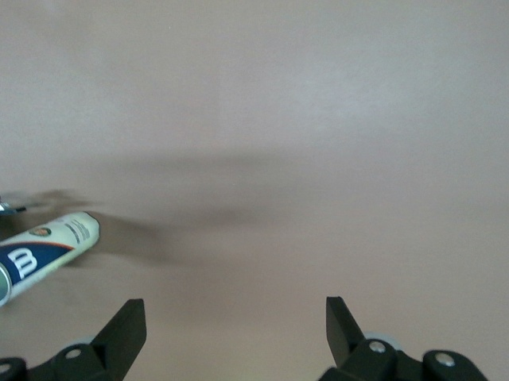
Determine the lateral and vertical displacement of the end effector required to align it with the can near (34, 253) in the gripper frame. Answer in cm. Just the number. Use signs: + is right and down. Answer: -29.7, 5.7
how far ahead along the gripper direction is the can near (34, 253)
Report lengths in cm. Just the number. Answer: 26.1
